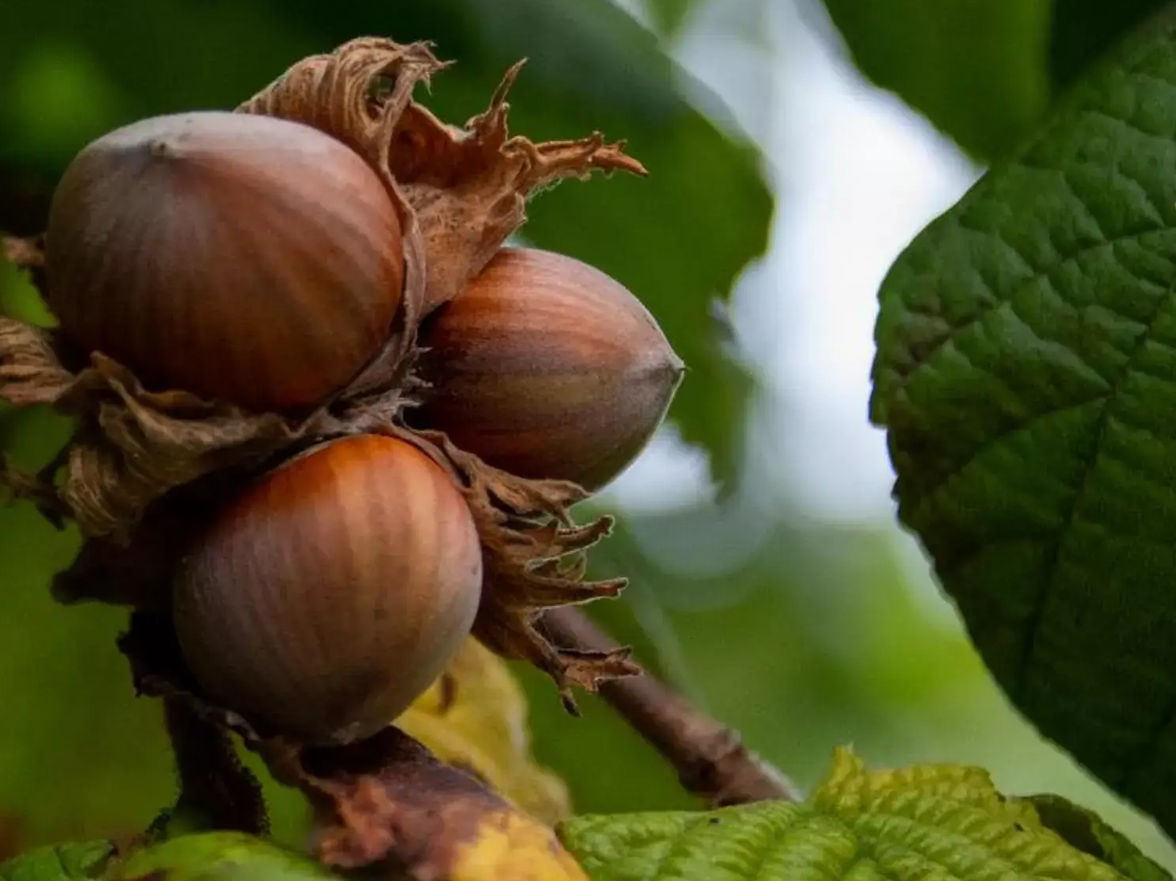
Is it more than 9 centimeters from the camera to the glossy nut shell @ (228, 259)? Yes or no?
yes
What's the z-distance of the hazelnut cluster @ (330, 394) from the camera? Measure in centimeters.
about 18 centimeters
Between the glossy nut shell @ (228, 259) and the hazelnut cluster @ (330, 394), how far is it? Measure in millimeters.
about 10 millimeters
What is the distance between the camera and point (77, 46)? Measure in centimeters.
about 29 centimeters
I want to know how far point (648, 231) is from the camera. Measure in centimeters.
about 28 centimeters
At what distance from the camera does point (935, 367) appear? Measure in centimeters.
about 20 centimeters
